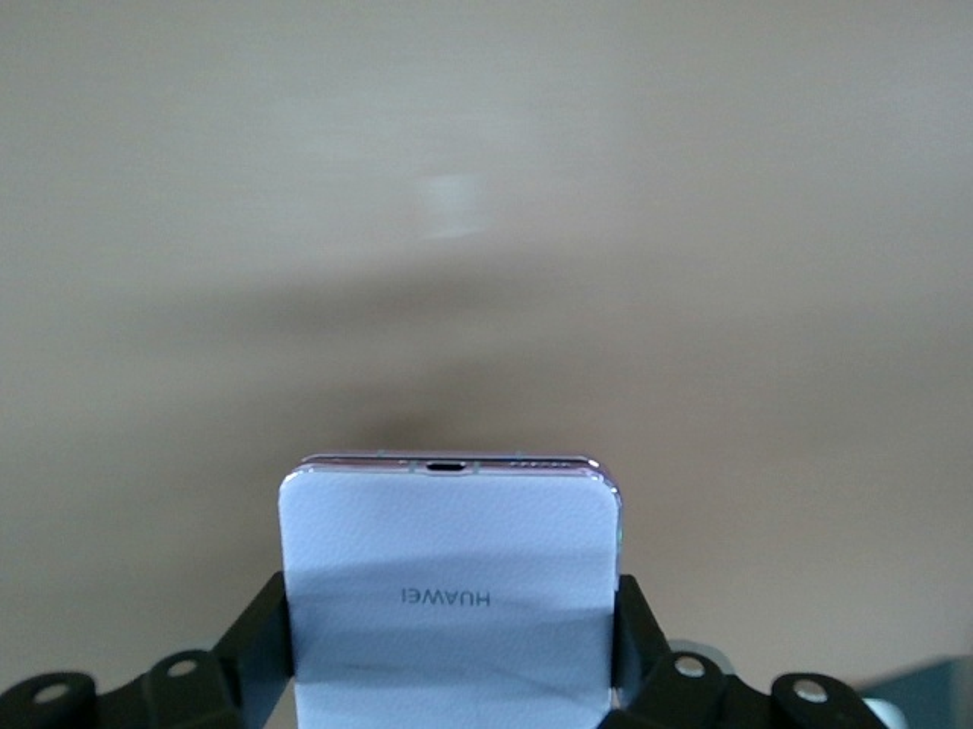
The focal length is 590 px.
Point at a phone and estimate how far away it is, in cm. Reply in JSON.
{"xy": [450, 577], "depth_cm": 12.8}
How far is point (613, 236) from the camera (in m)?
0.324
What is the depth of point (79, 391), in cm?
30.4
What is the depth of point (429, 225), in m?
0.308
